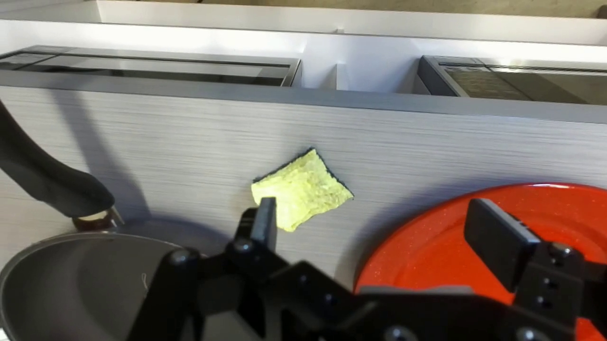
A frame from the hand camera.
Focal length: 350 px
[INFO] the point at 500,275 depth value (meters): 0.134
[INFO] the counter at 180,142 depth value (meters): 0.283
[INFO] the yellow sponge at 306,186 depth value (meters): 0.272
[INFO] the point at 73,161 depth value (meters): 0.306
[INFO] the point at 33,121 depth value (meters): 0.289
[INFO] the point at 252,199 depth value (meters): 0.305
